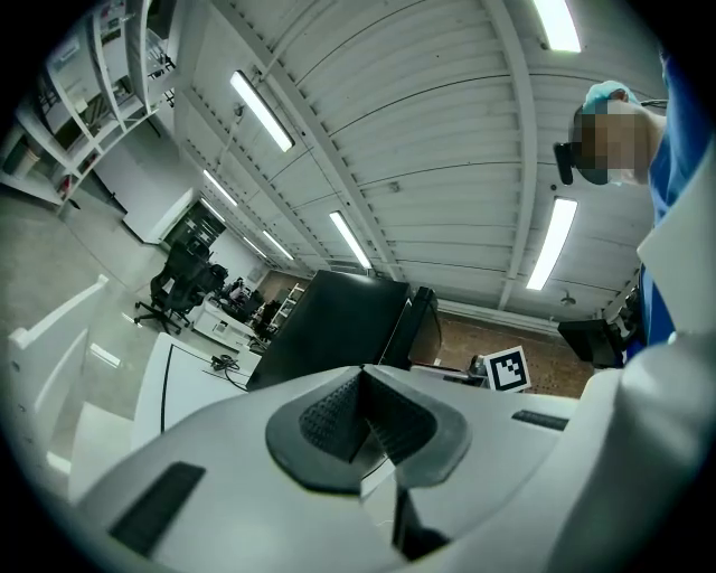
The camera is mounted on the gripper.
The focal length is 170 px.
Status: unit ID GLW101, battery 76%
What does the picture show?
A fisheye view past a gripper's dark fingertips into a workshop-like room, with a white ceiling, an office chair, a large dark screen-like panel and a person at the right whose face is pixelated.
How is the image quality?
It has strong fisheye distortion with dark corners, and the scene is lit by bright ceiling lights.
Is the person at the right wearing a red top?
No, the person's top is blue.
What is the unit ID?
GLW101
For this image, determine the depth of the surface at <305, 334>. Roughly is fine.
430mm
